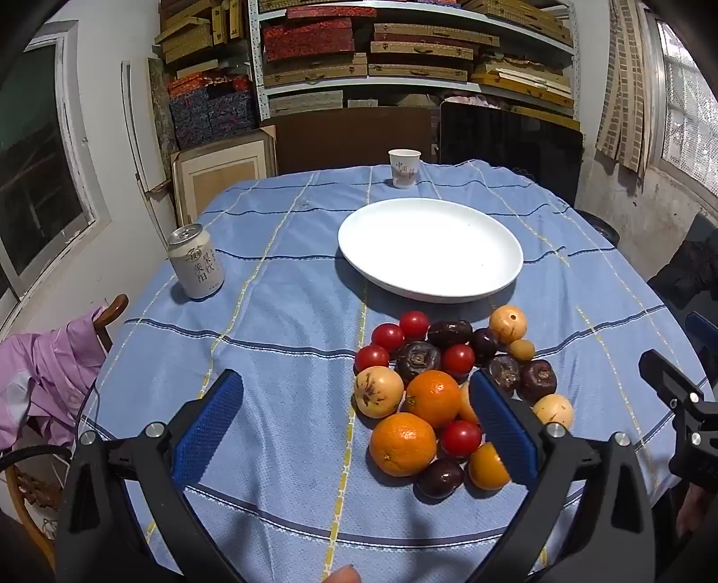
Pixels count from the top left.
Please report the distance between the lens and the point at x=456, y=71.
101.6 centimeters
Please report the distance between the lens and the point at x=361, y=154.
131.2 centimeters
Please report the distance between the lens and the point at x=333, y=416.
21.4 centimeters
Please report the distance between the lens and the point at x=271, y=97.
114.7 centimeters
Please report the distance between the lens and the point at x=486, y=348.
23.4 centimeters
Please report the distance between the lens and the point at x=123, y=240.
99.6 centimeters
